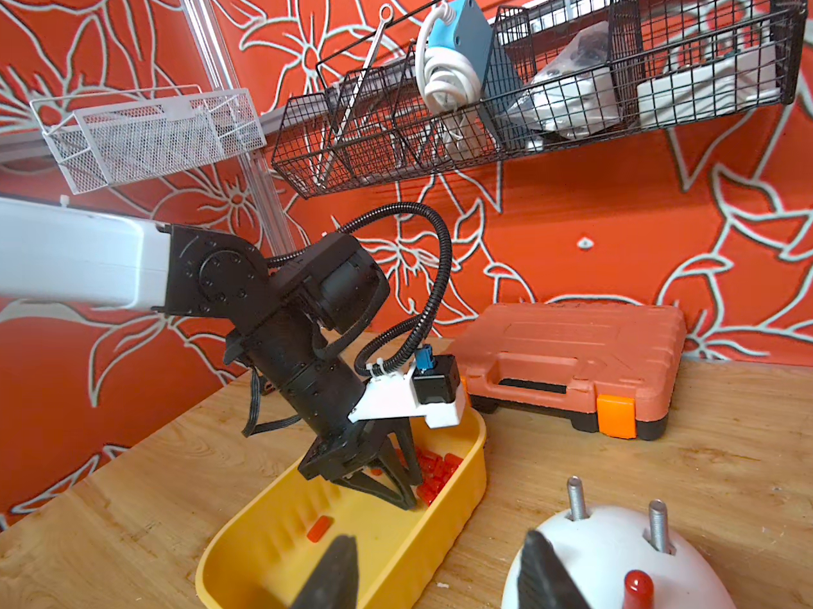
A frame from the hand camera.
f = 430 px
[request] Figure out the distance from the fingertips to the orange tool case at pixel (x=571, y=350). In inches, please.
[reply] 16.9in.
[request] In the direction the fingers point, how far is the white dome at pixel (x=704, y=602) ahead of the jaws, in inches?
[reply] Close to 2.2in.
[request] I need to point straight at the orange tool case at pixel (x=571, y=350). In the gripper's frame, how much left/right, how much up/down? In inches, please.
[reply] Go 5.8in to the right and 6.7in down.
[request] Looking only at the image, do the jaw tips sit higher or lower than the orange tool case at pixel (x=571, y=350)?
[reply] In the image, the jaw tips appear lower than the orange tool case at pixel (x=571, y=350).
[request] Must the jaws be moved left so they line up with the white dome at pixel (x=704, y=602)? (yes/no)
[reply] No
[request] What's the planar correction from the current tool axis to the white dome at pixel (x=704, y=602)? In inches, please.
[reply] It's 4.6in to the right and 4.1in down in the gripper's frame.
